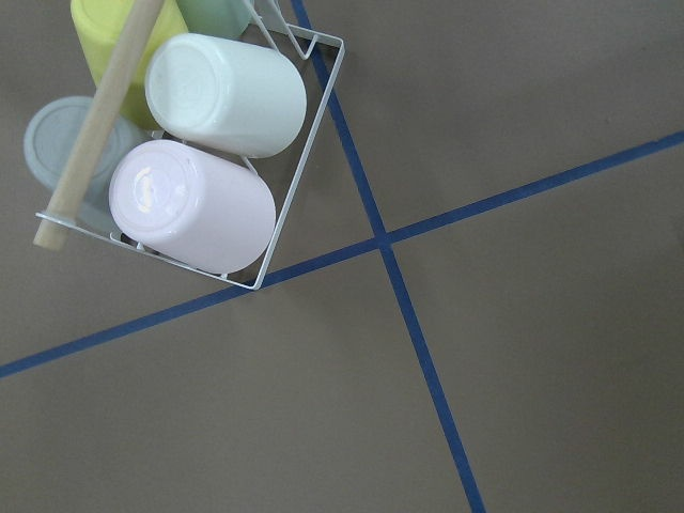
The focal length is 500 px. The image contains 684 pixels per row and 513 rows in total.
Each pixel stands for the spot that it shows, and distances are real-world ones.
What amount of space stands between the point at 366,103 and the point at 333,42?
6.1cm

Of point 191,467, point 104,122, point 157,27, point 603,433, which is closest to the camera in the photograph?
point 104,122

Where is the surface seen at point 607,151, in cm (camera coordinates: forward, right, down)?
(40.4, 21.6, -8.8)

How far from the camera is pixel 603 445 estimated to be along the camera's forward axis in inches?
14.76

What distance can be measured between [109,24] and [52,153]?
79 mm

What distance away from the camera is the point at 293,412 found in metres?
0.399

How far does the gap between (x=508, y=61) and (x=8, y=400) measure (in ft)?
1.690

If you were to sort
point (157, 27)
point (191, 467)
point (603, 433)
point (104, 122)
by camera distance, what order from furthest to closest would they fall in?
point (191, 467) > point (603, 433) > point (157, 27) > point (104, 122)

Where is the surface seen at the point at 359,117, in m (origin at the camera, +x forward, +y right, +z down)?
(0.428, 0.015, -0.123)

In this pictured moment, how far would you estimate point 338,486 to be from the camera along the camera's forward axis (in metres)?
0.388

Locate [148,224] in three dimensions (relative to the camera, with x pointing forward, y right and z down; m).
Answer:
(0.258, -0.101, -0.018)

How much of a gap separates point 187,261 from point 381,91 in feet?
0.764

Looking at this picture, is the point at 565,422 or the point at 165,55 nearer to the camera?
the point at 165,55

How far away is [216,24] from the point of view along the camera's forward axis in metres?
0.340

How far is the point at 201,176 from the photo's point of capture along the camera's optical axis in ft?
0.855

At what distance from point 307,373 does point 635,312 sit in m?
0.261

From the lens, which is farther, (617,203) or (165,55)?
(617,203)

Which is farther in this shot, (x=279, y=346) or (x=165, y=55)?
(x=279, y=346)

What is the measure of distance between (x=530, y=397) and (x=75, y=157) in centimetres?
34.9

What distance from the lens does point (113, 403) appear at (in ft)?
1.357

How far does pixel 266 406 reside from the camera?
40.2 cm

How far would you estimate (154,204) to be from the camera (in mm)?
259

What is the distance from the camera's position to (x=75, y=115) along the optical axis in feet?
0.898
